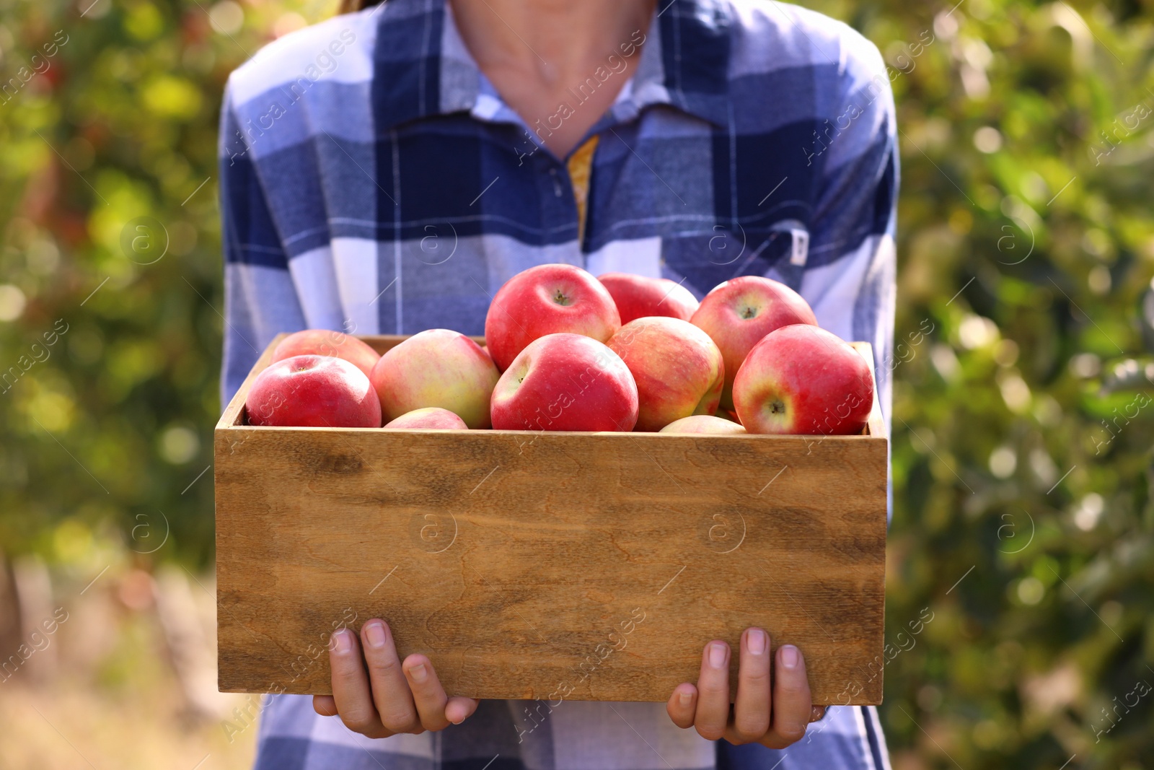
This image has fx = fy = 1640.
What's the camera's distance to the red apple at (565, 388)? Write numbers in words.
Eighty-five centimetres.

What's the camera's distance to the surface at (573, 659)? Write numbers in words.
Eighty-five centimetres.

What's the camera's distance to the wooden crate? Write numbers in words.
Eighty-four centimetres.

What's the camera's distance to the surface at (475, 4)? Write numbers in words.
One hundred seventeen centimetres.

What's the camera's distance to the surface at (661, 106)? Write numbers in words.
One hundred twelve centimetres.

What's the camera's distance to the surface at (549, 122)? Write numbers in words.
One hundred fifteen centimetres.

The wooden crate at (547, 553) from the surface at (573, 659), distance? Write numbers in words.
Six centimetres.

